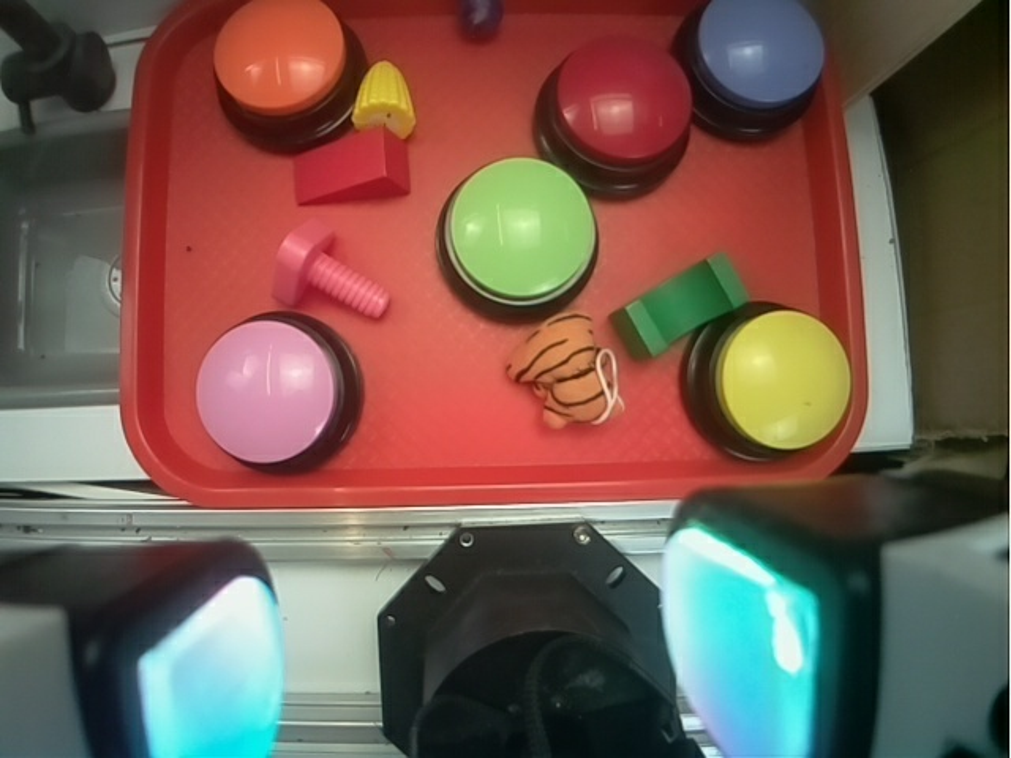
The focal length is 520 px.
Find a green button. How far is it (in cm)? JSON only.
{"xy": [518, 232], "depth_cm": 25.3}
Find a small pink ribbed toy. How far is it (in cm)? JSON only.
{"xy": [323, 273], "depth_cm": 26.2}
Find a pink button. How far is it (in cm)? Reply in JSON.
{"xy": [272, 392], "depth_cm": 25.2}
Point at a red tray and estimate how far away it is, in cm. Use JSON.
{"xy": [441, 442], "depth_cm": 28.3}
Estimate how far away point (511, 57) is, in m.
0.295
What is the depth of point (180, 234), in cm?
28.7
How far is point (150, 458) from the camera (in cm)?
26.9
